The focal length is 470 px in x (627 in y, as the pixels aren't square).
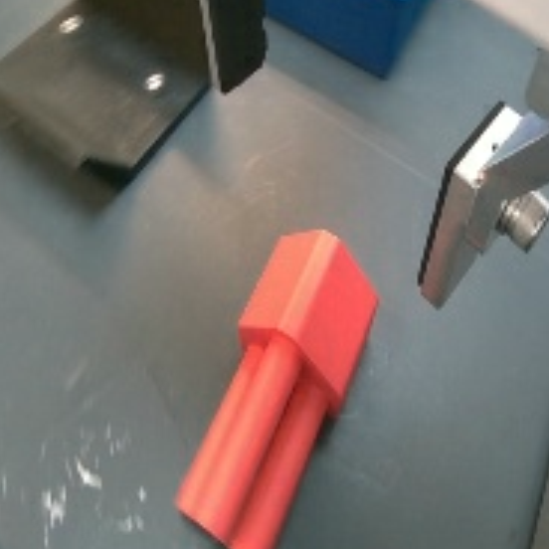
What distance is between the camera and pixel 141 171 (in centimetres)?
28.4

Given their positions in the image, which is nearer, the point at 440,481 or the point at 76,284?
the point at 440,481

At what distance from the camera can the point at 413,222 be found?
0.27 m

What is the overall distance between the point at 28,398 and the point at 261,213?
13.6 cm

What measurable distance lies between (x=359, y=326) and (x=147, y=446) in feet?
0.34

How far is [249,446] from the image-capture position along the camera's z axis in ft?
0.58

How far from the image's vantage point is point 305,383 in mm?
206

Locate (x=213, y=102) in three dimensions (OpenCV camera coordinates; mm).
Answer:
(-40, -86, 309)

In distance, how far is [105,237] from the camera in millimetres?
264

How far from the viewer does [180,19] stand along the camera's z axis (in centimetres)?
28.8

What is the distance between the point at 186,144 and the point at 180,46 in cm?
5.1

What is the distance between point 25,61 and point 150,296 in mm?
164

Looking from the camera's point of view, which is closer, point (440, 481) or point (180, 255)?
point (440, 481)

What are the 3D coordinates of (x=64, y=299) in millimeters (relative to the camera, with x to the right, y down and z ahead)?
(-108, 10, 248)

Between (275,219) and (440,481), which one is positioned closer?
(440,481)

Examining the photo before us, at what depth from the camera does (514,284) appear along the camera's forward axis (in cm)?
25.3

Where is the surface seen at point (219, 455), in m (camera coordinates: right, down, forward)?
(-0.020, 0.051, 0.178)

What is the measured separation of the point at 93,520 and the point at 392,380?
0.467 feet

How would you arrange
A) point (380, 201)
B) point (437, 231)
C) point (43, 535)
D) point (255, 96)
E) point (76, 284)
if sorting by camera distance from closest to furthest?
1. point (437, 231)
2. point (43, 535)
3. point (76, 284)
4. point (380, 201)
5. point (255, 96)

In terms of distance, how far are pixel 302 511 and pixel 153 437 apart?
72 mm

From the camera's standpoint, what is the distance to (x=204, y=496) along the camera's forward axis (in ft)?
0.56

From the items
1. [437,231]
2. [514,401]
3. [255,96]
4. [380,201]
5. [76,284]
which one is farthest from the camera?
[255,96]

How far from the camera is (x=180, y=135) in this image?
296mm
